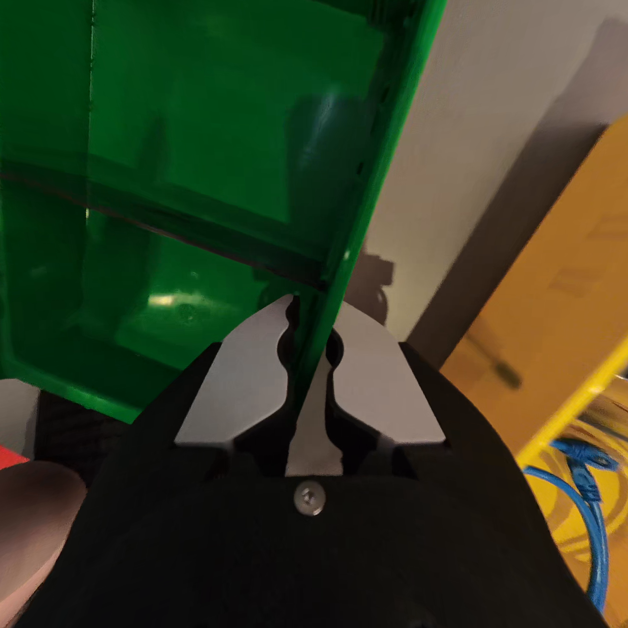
farther object (the spot at column 404, row 29 | the yellow bin at column 561, row 417):
spot at column 404, row 29
farther object (the spot at column 244, row 4 | the green bin at column 343, row 258):
spot at column 244, row 4
farther object (the spot at column 230, row 95 | the spot at column 316, row 335):
spot at column 230, row 95
farther object (the spot at column 322, row 364 | the spot at column 571, row 267):
spot at column 322, row 364
estimated depth of the spot at column 209, row 204 (millimeters):
174
the green bin at column 343, row 258 / the yellow bin at column 561, row 417 distance (millimeters):
88
measured distance the spot at column 404, row 29 to the spot at column 571, row 267 (millimeters):
134
